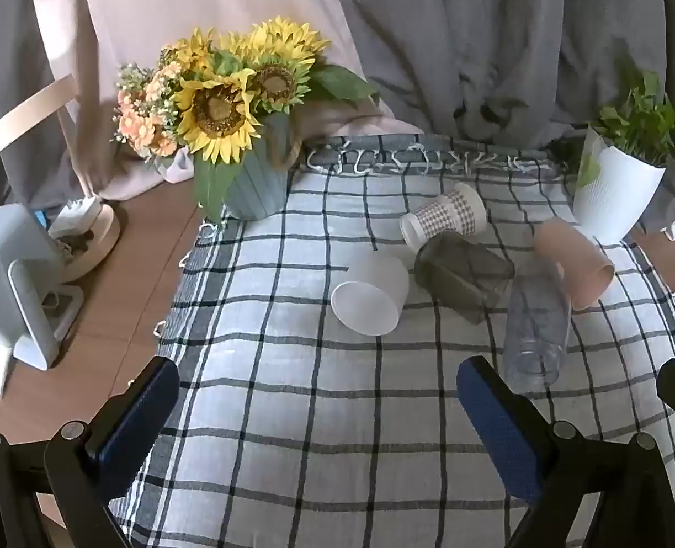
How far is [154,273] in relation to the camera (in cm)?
43.5

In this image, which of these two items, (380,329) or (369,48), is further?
(369,48)

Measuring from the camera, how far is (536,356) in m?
0.26

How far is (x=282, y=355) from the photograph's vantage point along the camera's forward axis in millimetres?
338

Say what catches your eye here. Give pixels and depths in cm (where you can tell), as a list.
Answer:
- clear tall cup [537,330]
- blue-grey pot [256,186]: 44.3 cm
- white cup [369,294]: 31.3 cm
- pink cup [576,261]: 31.8 cm
- checked cloth [322,440]: 27.7 cm
- dark smoky square cup [466,272]: 32.9 cm

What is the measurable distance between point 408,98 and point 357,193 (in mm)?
215

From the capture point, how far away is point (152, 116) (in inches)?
10.84

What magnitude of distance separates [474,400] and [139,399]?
95mm

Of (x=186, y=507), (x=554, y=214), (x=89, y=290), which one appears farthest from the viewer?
(x=554, y=214)

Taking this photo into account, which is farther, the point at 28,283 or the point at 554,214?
the point at 554,214

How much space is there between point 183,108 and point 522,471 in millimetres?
357

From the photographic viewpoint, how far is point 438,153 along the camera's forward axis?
0.53 metres

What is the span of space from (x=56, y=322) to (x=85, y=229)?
0.18 m

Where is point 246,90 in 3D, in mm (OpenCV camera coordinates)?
(-85, -175, 282)

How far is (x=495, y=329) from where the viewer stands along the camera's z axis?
0.34 m

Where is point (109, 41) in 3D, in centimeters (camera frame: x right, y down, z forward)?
(-35.9, -37.0, 35.1)

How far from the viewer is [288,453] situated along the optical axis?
269 mm

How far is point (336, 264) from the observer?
419 mm
